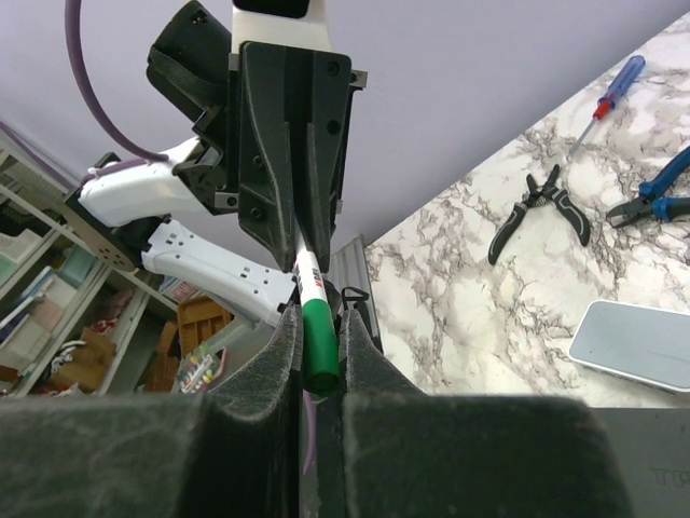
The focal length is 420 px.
Input: is the surface at <554, 51> further away than 40 cm from cam
Output: Yes
Input: is the surface at <590, 359> further away than 20 cm from cam
Output: Yes
Input: is the surface at <65, 311> further away than 500 cm from cam
Output: No
Input: is the surface at <604, 85> further away than 30 cm from cam
Output: Yes
Input: is the surface at <617, 365> further away than 50 cm from cam
Output: No
Input: is the surface at <348, 229> further away than 160 cm from cam
Output: No
Input: Give me the depth of the surface at <455, 391>. I need it in centimetres.
Output: About 48.0 cm
Input: Compute the norm of the vector from the surface at <617, 365> to the surface at <604, 85>. I need it in centimetres.
Output: About 48.4 cm
